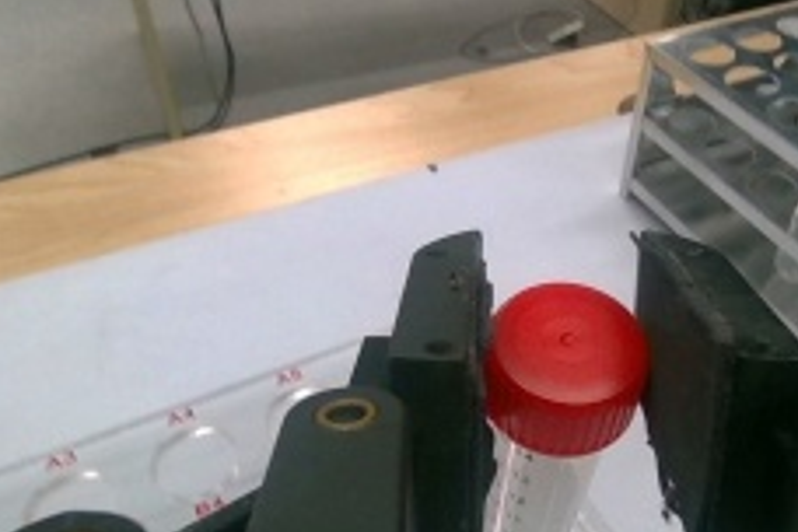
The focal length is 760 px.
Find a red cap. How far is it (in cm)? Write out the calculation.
Position in the image: (568, 348)
Edges: (567, 285), (567, 453)
Apparent size = 453 - 285 = 168 px
Real size: about 2.1 cm
Depth = focal length * real size / apparent size = 760 * 2.1 / 168 = 9.5 cm
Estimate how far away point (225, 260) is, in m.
0.299
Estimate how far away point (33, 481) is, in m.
0.150
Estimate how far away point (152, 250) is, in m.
0.302
